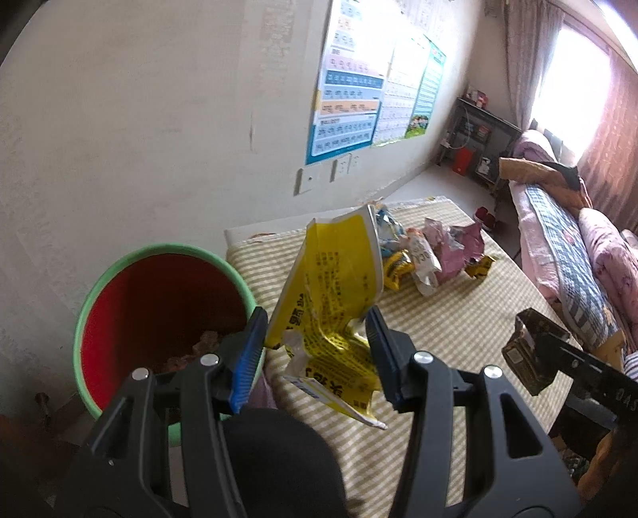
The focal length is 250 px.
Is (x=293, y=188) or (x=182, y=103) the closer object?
(x=182, y=103)

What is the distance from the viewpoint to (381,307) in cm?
30.0

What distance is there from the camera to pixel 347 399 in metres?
0.100

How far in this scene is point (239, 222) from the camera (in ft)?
1.982

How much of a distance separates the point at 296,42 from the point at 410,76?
716 millimetres

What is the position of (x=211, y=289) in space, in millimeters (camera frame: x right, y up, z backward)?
(-141, -51, -303)

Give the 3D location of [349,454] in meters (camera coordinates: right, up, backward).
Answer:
(0.030, -0.186, -0.167)

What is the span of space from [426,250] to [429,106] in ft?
4.524

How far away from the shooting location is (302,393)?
0.212 metres

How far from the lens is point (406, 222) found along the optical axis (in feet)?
1.467

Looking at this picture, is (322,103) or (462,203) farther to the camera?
(462,203)

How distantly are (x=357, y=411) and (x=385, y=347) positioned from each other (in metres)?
0.041

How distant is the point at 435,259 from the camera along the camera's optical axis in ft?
1.045

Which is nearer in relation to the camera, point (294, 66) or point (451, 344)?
point (451, 344)

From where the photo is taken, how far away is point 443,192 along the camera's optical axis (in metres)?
1.680

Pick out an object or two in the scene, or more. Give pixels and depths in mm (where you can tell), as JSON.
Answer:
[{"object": "dark shelf", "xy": [479, 139], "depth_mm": 1898}, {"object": "bed", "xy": [566, 247]}, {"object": "green-rimmed red bin", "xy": [159, 318], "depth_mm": 319}, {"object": "crumpled yellow wrapper", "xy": [334, 286], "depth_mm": 106}]

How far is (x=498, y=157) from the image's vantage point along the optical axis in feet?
6.066

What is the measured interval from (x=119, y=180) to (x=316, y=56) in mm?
501
